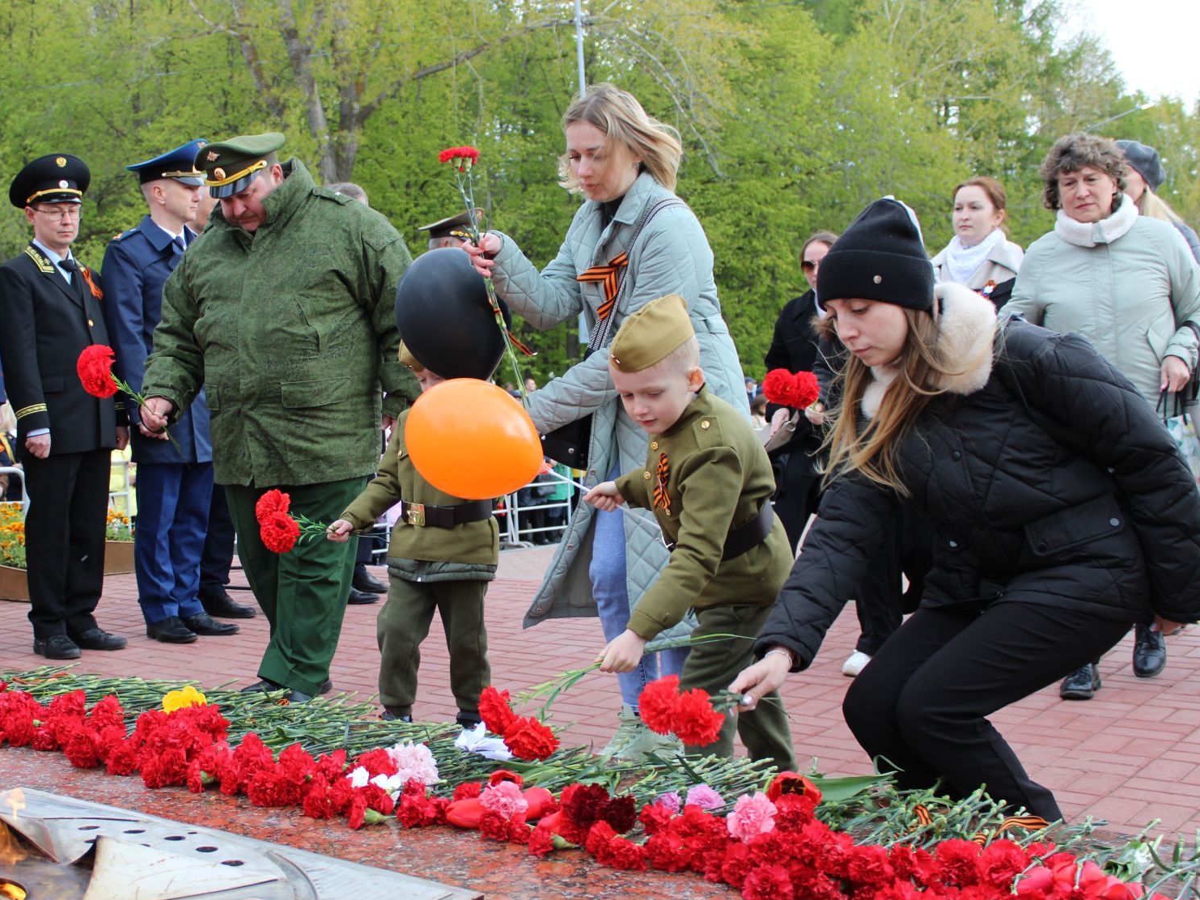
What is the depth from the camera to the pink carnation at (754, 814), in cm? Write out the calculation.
Edges: (726, 815), (775, 814)
True size parallel to the image plane ≈ 9.6 cm
Apparent size = √((775 - 726)² + (815 - 814)²) = 49 px
Focal length ≈ 1400 px
Depth = focal length · true size / apparent size = 1400 · 9.6 / 49 = 274.3 cm
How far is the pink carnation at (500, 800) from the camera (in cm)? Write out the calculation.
Edges: (479, 800), (527, 800)
True size parallel to the image plane ≈ 10.4 cm
Apparent size = 527 - 479 = 48 px
Depth = focal length · true size / apparent size = 1400 · 10.4 / 48 = 303.3 cm
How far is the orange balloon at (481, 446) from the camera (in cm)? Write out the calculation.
Edges: (404, 440), (540, 440)
True size parallel to the image plane ≈ 31.5 cm
Apparent size = 540 - 404 = 136 px
Depth = focal length · true size / apparent size = 1400 · 31.5 / 136 = 324.3 cm
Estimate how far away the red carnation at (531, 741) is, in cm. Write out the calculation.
Edges: (504, 742), (559, 742)
True size parallel to the image plane ≈ 11.7 cm
Apparent size = 559 - 504 = 55 px
Depth = focal length · true size / apparent size = 1400 · 11.7 / 55 = 297.8 cm
